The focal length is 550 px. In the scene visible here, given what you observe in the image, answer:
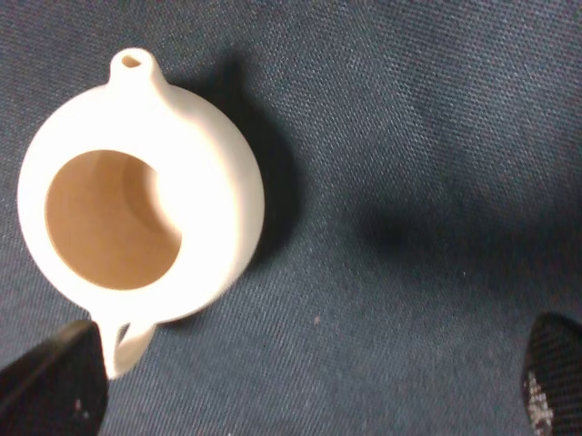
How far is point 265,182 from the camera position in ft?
0.762

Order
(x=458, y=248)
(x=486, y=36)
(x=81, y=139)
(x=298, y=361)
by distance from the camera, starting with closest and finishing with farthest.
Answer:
(x=81, y=139), (x=486, y=36), (x=458, y=248), (x=298, y=361)

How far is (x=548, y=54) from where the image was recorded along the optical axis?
20.4 centimetres

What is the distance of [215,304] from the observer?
250 millimetres

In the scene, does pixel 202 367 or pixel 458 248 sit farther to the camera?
pixel 202 367

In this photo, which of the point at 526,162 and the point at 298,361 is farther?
the point at 298,361

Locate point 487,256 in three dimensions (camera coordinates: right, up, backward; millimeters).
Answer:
(80, -17, -226)

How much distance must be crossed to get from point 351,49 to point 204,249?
0.315 feet

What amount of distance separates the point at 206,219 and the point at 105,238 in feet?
0.176

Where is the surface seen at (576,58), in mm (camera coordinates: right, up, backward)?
(104, 57, -203)

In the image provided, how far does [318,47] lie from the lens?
216 millimetres

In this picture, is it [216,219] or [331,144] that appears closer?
[216,219]

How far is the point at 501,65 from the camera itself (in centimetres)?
20.8

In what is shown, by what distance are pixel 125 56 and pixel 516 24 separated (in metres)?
0.138

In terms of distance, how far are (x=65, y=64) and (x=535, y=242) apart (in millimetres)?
205

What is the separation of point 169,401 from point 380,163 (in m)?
0.151

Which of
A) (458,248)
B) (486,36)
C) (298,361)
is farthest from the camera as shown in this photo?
(298,361)

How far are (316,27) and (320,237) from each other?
8.4cm

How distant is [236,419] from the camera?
0.862 feet

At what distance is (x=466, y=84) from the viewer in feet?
0.693

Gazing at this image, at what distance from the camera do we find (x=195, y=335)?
0.838 feet

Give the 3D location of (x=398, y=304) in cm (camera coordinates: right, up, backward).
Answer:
(4.6, -3.8, -23.7)

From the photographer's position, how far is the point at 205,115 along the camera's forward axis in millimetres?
189
